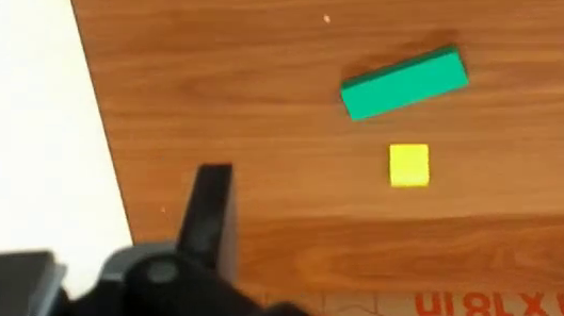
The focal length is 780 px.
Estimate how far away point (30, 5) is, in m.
1.442
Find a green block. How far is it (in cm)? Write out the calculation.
Position in the image: (419, 78)
Endpoints: (345, 103), (462, 64)
Span in pixels = √((462 - 345)² + (103 - 64)²) = 123 px
Actual span ≈ 9.1 cm
Distance from the camera = focal length · actual span / span in pixels = 780 · 9.1 / 123 = 57.7 cm
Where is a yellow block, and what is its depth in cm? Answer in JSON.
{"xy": [409, 155], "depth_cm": 60.9}
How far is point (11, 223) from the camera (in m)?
1.722
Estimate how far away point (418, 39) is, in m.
0.565
